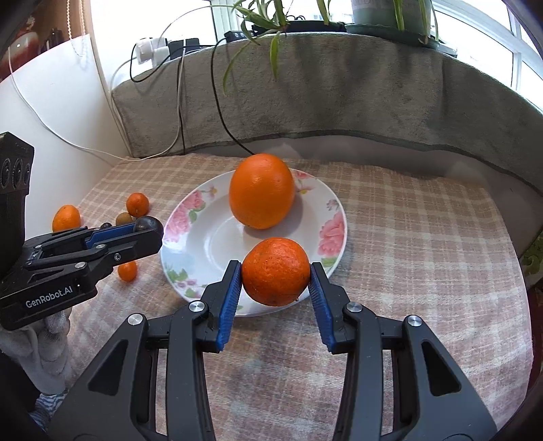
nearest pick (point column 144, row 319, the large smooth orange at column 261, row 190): Point column 144, row 319
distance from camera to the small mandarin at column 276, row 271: 10.1 cm
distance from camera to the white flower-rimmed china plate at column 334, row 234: 17.3 cm
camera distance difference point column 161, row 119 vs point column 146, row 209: 8.8 cm
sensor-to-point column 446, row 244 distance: 17.3 cm
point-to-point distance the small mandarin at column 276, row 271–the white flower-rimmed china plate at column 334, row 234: 8.9 cm
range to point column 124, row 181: 35.9 cm
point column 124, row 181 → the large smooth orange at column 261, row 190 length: 35.8 cm
